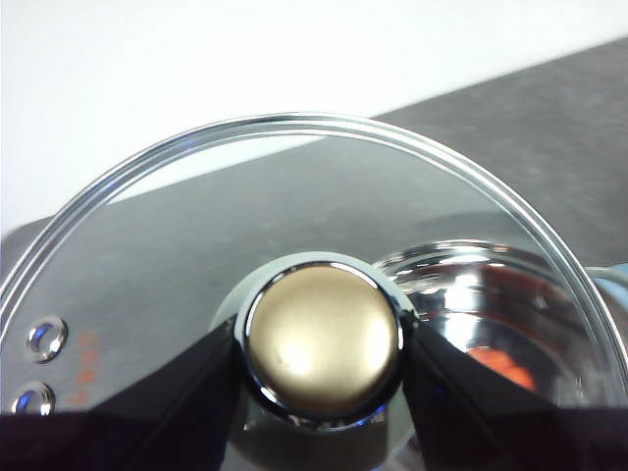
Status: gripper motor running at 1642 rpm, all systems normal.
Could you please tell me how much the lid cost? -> Sorry, the photo can't show that.
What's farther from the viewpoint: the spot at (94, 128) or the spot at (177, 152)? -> spot at (94, 128)
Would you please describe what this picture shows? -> A dark gripper is at a round knob with a gold-coloured top on a clear, metal-rimmed lid, with a shiny metal bowl-like object holding something orange-red seen through it, on a grey surface with a white area behind.
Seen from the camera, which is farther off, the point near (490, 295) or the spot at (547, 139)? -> spot at (547, 139)
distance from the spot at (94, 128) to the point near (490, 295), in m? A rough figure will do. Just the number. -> 0.64
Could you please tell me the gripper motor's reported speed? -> The gripper motor's reported speed is 1642 rpm.
